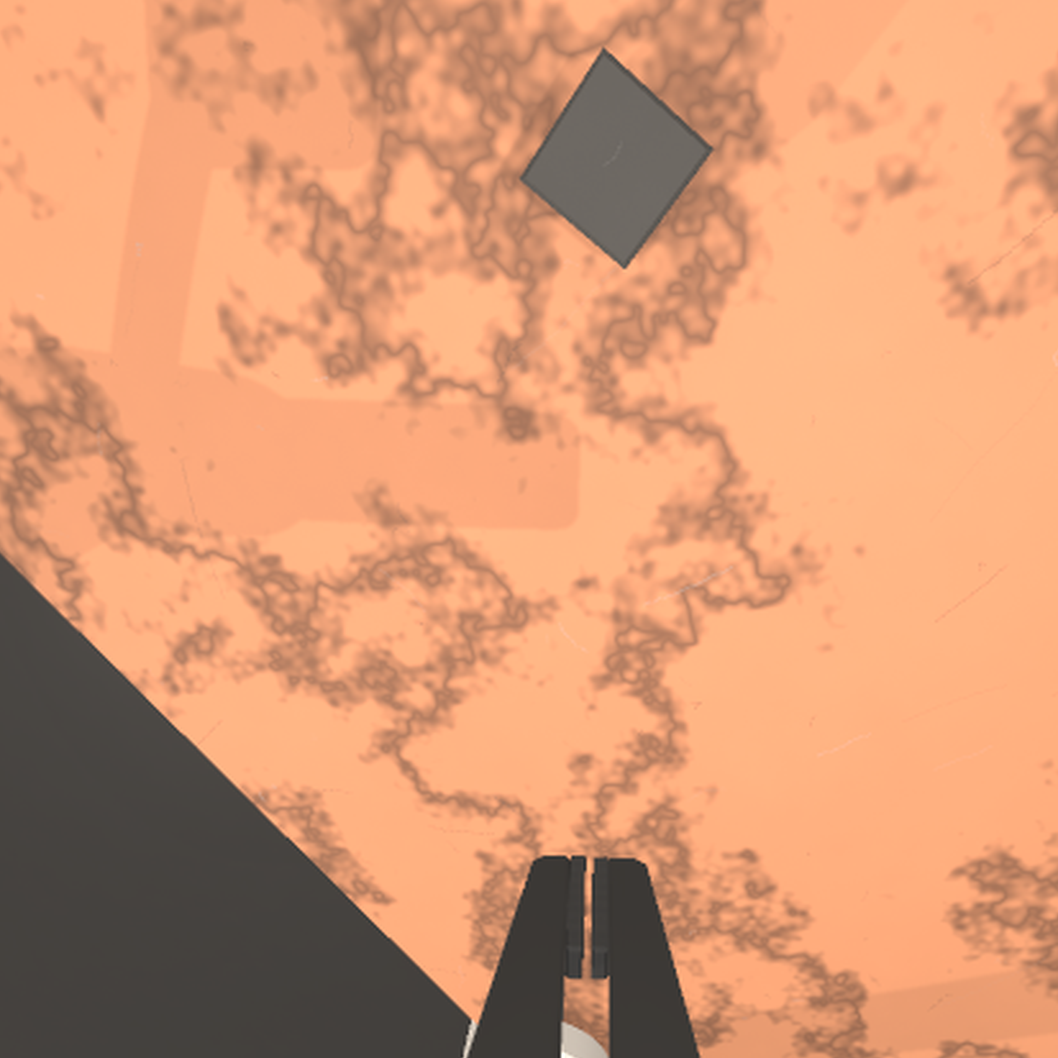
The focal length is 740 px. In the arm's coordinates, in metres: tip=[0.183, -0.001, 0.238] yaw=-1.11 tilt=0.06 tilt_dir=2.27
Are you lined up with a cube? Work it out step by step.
Cube: at (616, 160)
Where the gripper would land: (628, 481)
Offset right in the picture ≈ -0.007 m
Offset up in the picture ≈ 0.106 m
Picture right, in the arm's axes = (cos(yaw), sin(yaw)) = (cos(-1.11), sin(-1.11)) = (0.445, -0.896)
Picture up, in the arm's axes = (-sin(yaw), cos(yaw)) = (0.896, 0.445)
Move = offset right * picture right + offset up * picture up = -0.007 * (0.445, -0.896) + 0.106 * (0.896, 0.445) = (0.092, 0.053) m
Target = tip + move = (0.183, -0.001) + (0.092, 0.053) = (0.275, 0.052) m
Length of the move = sqrt(0.092^2 + 0.053^2) = 0.106 m
Lined up (within 0.02 m)? 0.106 >= 0.02, so no
